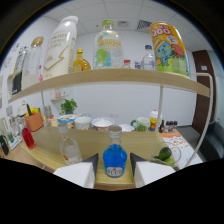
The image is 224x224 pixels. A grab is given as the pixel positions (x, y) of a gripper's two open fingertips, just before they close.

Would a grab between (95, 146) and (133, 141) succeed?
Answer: Yes

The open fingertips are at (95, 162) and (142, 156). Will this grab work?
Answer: No

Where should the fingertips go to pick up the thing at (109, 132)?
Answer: [[99, 150], [131, 147]]

